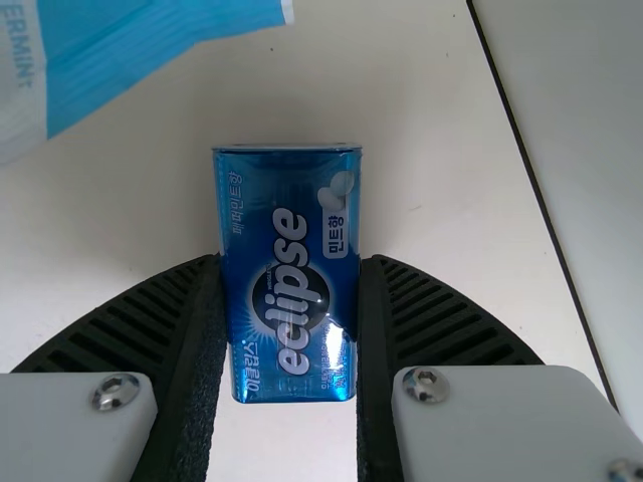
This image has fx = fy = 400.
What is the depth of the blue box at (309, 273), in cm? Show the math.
Physical size ≈ 3.7 cm
Edges: (222, 274), (358, 273)
Size in the image = sqrt((358 - 222)^2 + (274 - 273)^2) = 136 px
Distance from the camera = focal length * physical size / size in the image = 400 * 3.7 / 136 = 10.9 cm
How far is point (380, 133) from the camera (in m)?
0.13
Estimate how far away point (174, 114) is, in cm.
12.3
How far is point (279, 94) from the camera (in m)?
0.13
